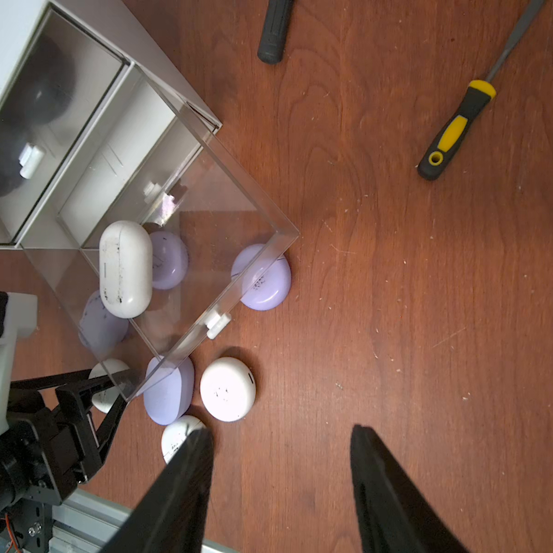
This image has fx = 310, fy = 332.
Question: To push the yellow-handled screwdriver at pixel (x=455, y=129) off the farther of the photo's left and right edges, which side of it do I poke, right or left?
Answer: right

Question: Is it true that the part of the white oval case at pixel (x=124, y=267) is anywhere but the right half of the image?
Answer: yes

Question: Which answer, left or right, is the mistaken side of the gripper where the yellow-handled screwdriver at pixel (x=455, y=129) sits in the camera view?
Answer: left

